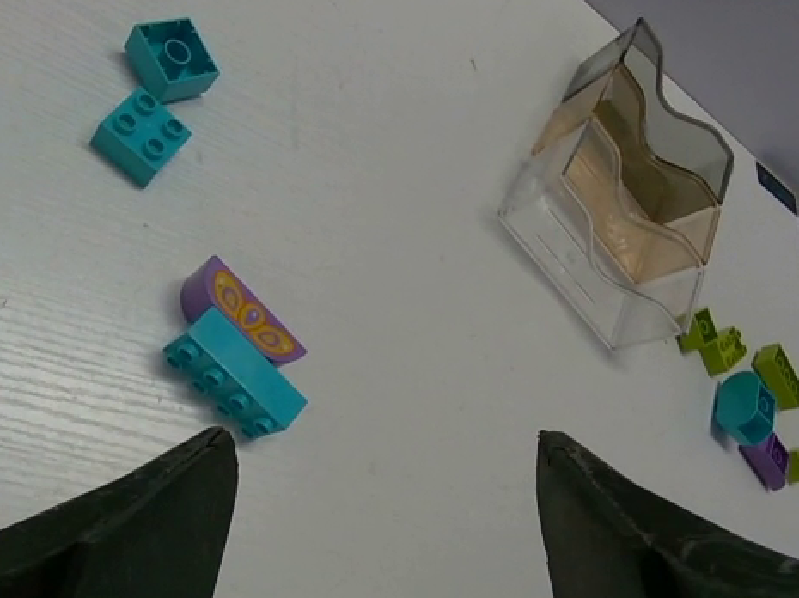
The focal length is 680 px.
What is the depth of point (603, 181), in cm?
52.1
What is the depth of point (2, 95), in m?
0.299
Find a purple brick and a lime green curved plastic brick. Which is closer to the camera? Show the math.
Purple brick: pixel (217, 286), depth ≈ 30.9 cm
Lime green curved plastic brick: pixel (770, 361), depth ≈ 68.9 cm
Compare the depths: 30.9 < 68.9
Closer to the camera: purple brick
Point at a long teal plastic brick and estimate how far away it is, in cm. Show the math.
Location: (224, 366)
Edges: (188, 330), (285, 427)
Span in the image = √((285 − 188)² + (427 − 330)²) = 137 px
True span ≈ 6.2 cm
Depth = focal length × true span ÷ span in the image = 680 × 6.2 ÷ 137 = 30.8 cm
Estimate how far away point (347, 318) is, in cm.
39.1
